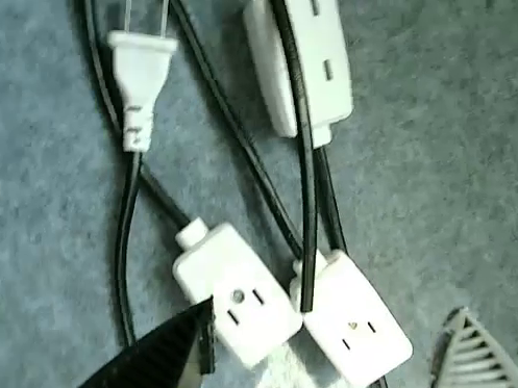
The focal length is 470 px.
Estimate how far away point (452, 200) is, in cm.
21.0
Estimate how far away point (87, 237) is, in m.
0.19
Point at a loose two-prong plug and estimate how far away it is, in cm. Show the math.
Location: (140, 75)
Edges: (113, 68), (165, 82)
Apparent span = sqrt((165 - 113)^2 + (82 - 68)^2) = 54 px
True span ≈ 1.8 cm
Depth = focal length * true span / apparent span = 470 * 1.8 / 54 = 15.7 cm
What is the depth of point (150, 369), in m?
0.10
